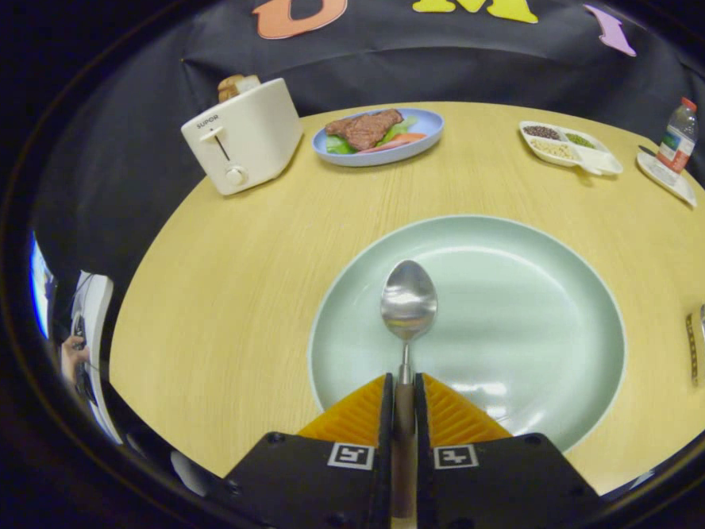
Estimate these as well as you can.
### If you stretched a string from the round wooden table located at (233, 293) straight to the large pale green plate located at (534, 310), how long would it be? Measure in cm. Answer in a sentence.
In the real scene, the round wooden table located at (233, 293) and the large pale green plate located at (534, 310) are separated by 26.5 cm, point to point.

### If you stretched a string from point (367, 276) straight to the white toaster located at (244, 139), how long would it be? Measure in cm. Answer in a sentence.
In the real scene, point (367, 276) and the white toaster located at (244, 139) are separated by 26.3 cm, point to point.

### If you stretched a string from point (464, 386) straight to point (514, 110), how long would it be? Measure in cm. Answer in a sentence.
In the real scene, point (464, 386) and point (514, 110) are separated by 63.8 cm, point to point.

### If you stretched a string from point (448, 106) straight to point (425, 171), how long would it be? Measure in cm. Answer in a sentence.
In the real scene, point (448, 106) and point (425, 171) are separated by 35.4 cm, point to point.

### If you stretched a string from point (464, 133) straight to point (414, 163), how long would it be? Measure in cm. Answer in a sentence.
In the real scene, point (464, 133) and point (414, 163) are separated by 14.8 cm, point to point.

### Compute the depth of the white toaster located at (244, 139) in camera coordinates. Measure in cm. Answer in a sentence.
Looking through the camera, the white toaster located at (244, 139) is about 27.0 cm away.

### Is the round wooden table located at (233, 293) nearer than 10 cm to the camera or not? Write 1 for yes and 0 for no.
0

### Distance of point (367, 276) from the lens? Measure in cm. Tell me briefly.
The depth of point (367, 276) is 18.6 cm.

